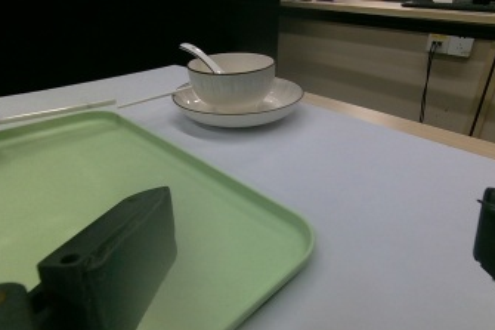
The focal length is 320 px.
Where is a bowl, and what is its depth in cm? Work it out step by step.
Position in the image: (235, 91)
Edges: (189, 82), (272, 82)
Span in pixels = 272 - 189 = 83 px
Actual span: about 10.2 cm
Depth = focal length * actual span / span in pixels = 320 * 10.2 / 83 = 39.3 cm
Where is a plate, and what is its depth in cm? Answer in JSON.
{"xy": [217, 120], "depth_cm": 38.7}
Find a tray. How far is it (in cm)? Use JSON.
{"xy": [68, 163], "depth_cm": 32.5}
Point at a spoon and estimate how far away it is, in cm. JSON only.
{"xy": [188, 48], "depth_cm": 44.2}
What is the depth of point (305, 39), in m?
1.767
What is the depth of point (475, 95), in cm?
137.5
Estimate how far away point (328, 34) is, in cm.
166.5
